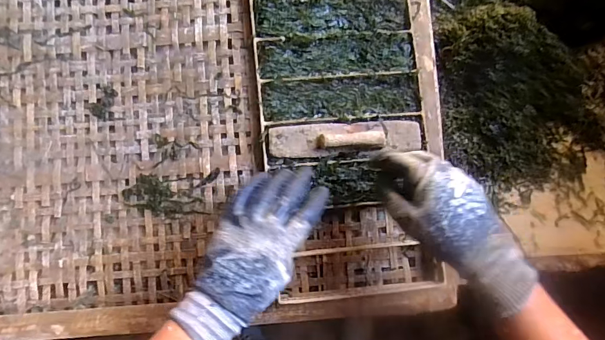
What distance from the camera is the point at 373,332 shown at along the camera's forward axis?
1.36 metres

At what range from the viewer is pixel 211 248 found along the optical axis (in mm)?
397

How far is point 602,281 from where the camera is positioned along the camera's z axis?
38.88 inches

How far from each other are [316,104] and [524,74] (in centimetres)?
40.9

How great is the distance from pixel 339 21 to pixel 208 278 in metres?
0.39

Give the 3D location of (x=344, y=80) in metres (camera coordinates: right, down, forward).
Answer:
(0.059, -0.126, 0.531)

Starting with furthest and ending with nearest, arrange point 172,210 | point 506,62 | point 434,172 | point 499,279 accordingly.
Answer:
1. point 506,62
2. point 172,210
3. point 434,172
4. point 499,279

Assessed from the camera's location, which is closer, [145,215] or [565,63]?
[145,215]

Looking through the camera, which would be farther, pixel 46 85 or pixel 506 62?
pixel 506 62

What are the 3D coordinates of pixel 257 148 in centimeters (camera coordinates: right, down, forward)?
(-6.3, -3.0, 52.7)

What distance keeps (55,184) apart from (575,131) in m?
0.86

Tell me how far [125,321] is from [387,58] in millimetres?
518

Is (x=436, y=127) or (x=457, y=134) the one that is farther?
(x=457, y=134)

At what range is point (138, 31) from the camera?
555 mm

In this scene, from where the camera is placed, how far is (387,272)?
1.775 feet

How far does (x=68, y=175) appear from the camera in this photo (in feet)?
1.77

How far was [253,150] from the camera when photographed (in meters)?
0.53

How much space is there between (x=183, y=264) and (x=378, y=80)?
380 mm

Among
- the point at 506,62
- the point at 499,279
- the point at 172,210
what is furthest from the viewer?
the point at 506,62

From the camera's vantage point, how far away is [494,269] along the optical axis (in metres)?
0.33

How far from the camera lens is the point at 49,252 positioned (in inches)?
20.99

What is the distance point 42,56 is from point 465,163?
27.42 inches

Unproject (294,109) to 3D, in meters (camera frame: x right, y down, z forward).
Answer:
(-0.011, -0.084, 0.518)
